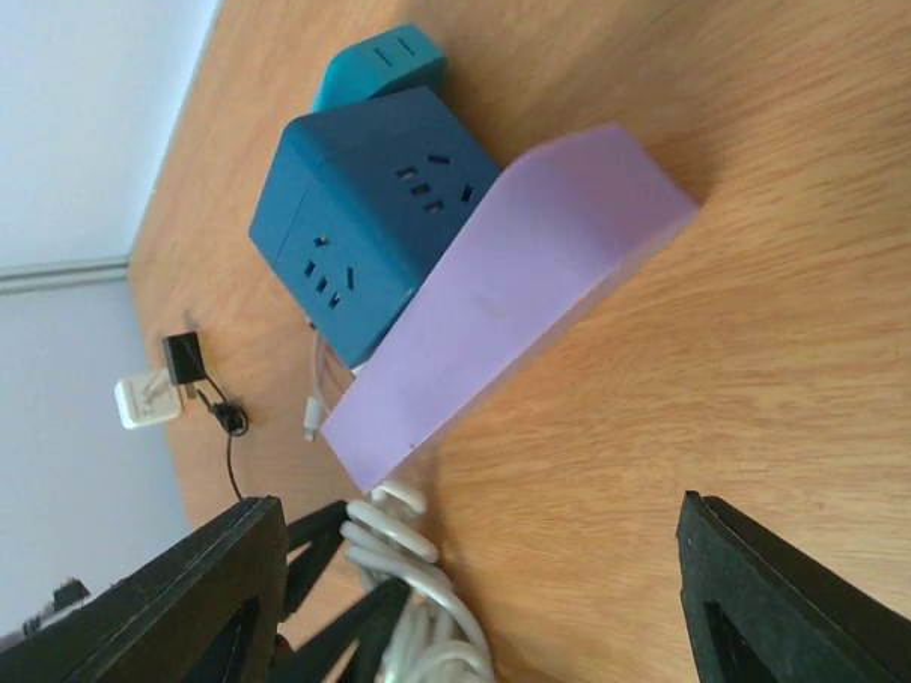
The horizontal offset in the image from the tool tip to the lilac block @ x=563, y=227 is 0.016 m to the right.
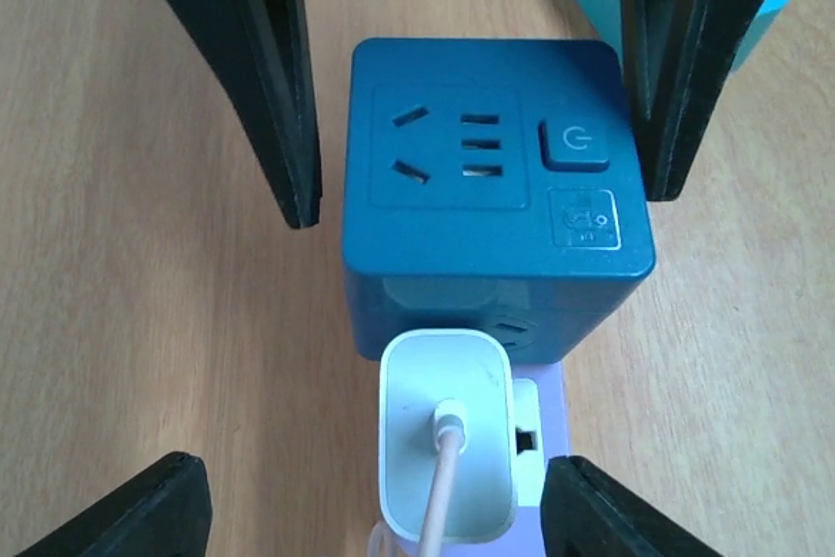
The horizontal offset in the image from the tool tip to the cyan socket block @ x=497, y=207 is 0.022 m to the right.
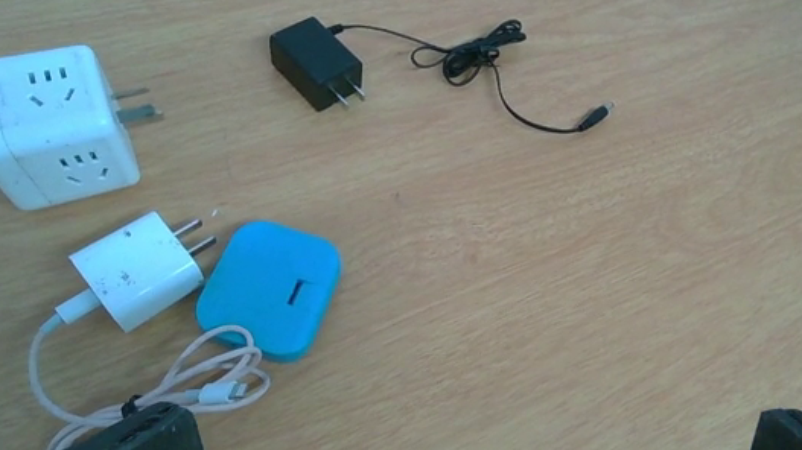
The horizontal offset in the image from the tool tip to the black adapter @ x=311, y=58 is 0.102 m to the left.
